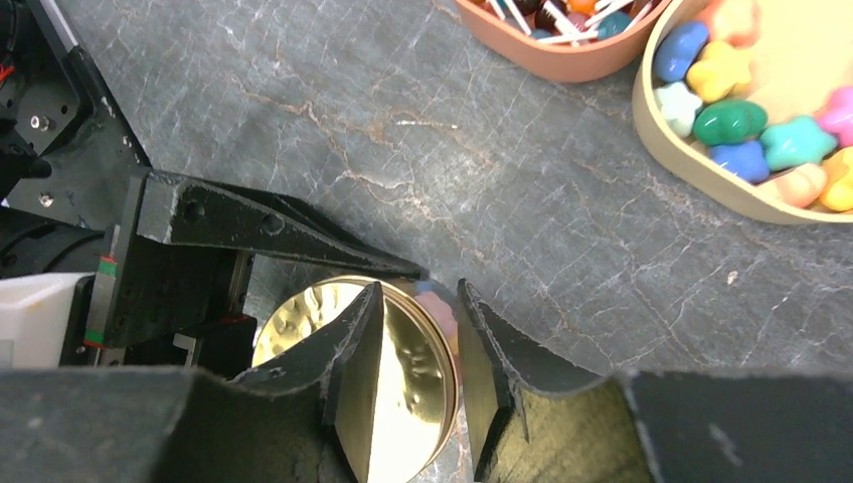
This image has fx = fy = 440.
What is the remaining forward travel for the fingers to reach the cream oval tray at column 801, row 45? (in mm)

89 mm ahead.

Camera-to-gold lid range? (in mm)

I'd estimate 153 mm.

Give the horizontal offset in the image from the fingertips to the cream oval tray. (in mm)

It's 152 mm to the right.

